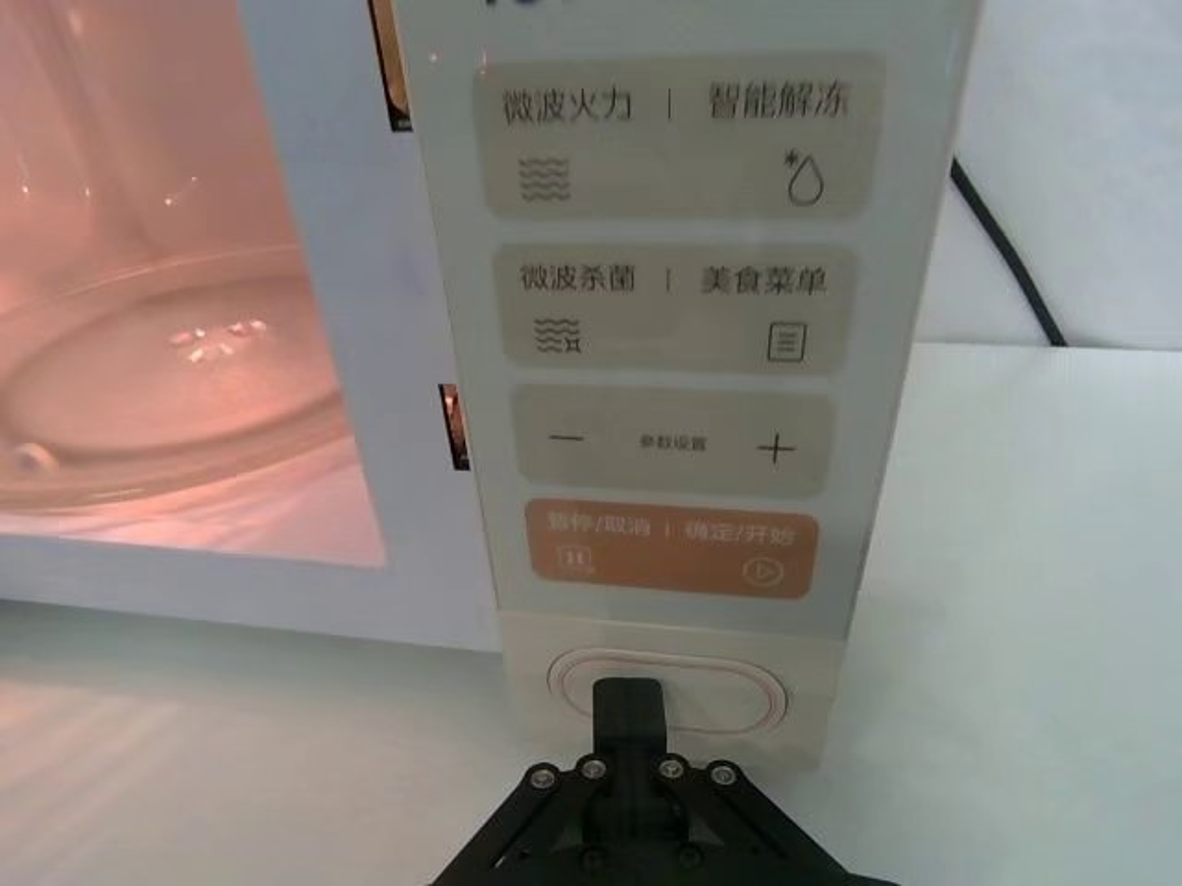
Depth estimate for the button, please. Tell me briefly.

That's 17.3 centimetres.

Estimate, in the real 3D scene, the distance from the button seen at (702, 693) to the orange key seen at (675, 543). Tell me briefly.

Around 4.7 centimetres, point to point.

The orange key — real length? Tell me briefly.

Around 5.9 centimetres long.

